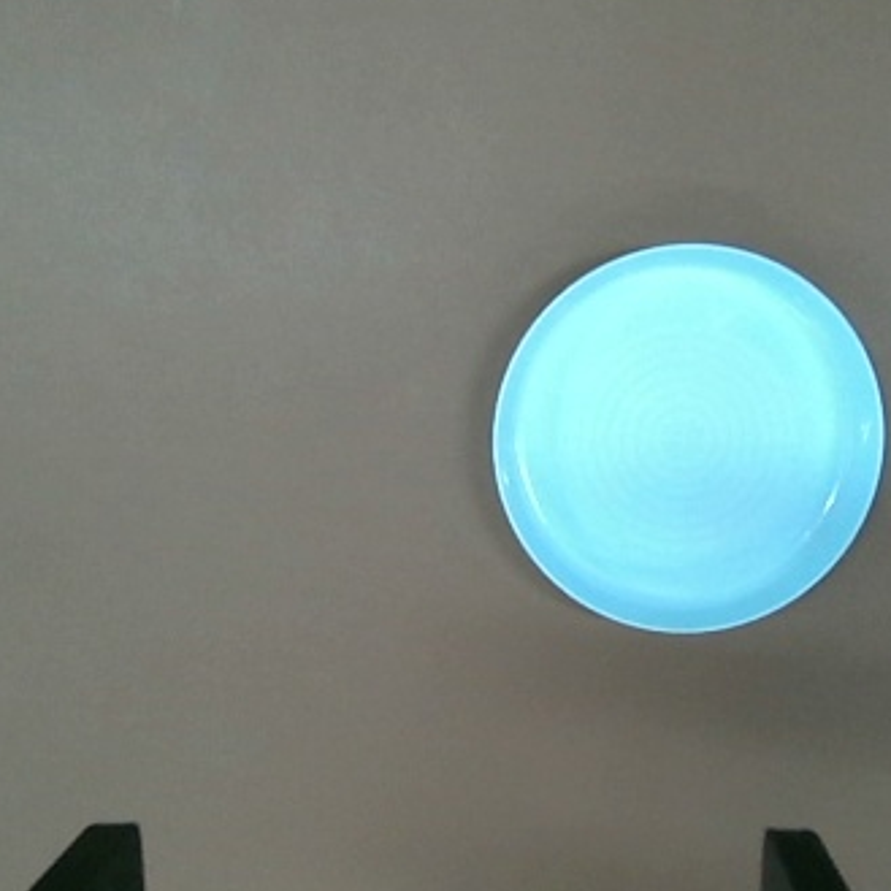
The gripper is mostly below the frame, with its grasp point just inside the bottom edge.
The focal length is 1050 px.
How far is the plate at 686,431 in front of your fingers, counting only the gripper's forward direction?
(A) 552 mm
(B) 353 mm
B
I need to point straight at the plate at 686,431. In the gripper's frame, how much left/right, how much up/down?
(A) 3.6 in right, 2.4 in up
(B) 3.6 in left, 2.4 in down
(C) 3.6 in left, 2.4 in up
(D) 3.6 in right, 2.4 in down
A
